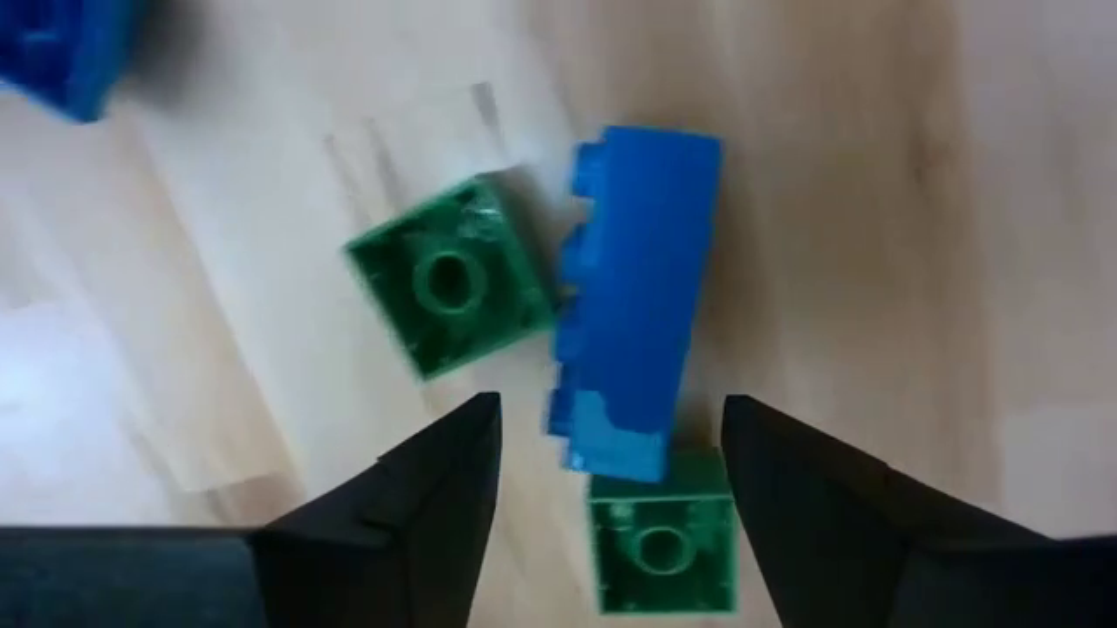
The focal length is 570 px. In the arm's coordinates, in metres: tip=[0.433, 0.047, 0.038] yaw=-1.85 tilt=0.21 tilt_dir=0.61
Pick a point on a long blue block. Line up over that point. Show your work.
Long blue block: at (637, 332)
Spot straight below the gripper: (615, 416)
Gap right in the picture ~ 0.003 m
Gap up in the picture ~ 0.018 m
Picture right, in the arm's axes = (cos(yaw), sin(yaw)) = (cos(-1.85), sin(-1.85)) = (-0.276, -0.961)
Picture up, in the arm's axes = (-sin(yaw), cos(yaw)) = (0.961, -0.276)
Move = gap right * picture right + gap up * picture up = 0.003 * (-0.276, -0.961) + 0.018 * (0.961, -0.276) = (0.016, -0.008) m
Target = tip + move = (0.433, 0.047) + (0.016, -0.008) = (0.449, 0.039) m
Distance to move = sqrt(0.016**2 + (-0.008)**2) = 0.018 m
Lined up already (within 0.02 m)? 0.018 < 0.02, so yes
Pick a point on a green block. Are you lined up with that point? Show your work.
Green block: at (660, 550)
Spot straight below the gripper: (615, 416)
Gap right in the picture ~ 0.009 m
Gap up in the picture ~ -0.039 m
Picture right, in the arm's axes = (cos(yaw), sin(yaw)) = (cos(-1.85), sin(-1.85)) = (-0.276, -0.961)
Picture up, in the arm's axes = (-sin(yaw), cos(yaw)) = (0.961, -0.276)
Move = gap right * picture right + gap up * picture up = 0.009 * (-0.276, -0.961) + (-0.039) * (0.961, -0.276) = (-0.040, 0.002) m
Target = tip + move = (0.433, 0.047) + (-0.040, 0.002) = (0.393, 0.049) m
Distance to move = sqrt((-0.040)**2 + 0.002**2) = 0.040 m
Lined up (within 0.02 m)? 0.040 >= 0.02, so no
